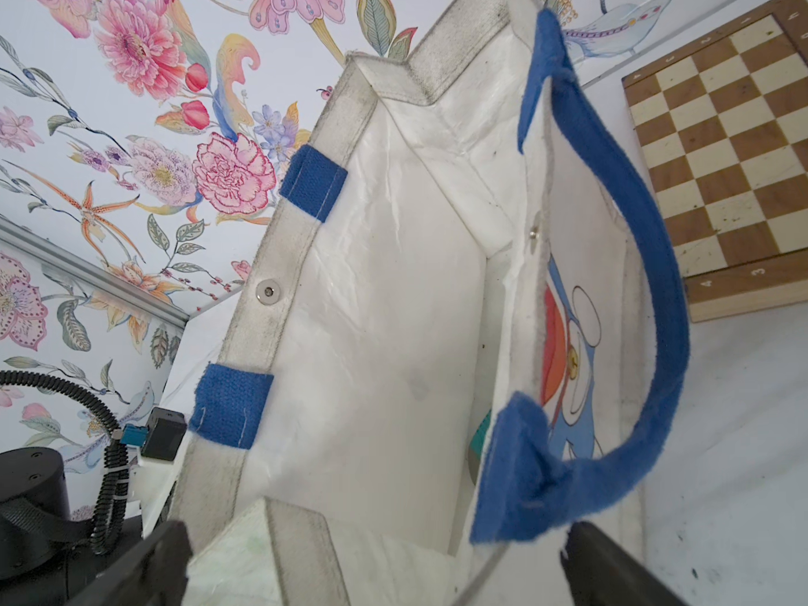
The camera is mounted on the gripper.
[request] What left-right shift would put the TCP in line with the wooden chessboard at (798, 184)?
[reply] right: 10.7 in
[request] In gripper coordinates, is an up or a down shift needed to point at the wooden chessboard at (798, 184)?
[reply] up
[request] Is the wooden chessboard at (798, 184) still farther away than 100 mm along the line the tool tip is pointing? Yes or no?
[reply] yes
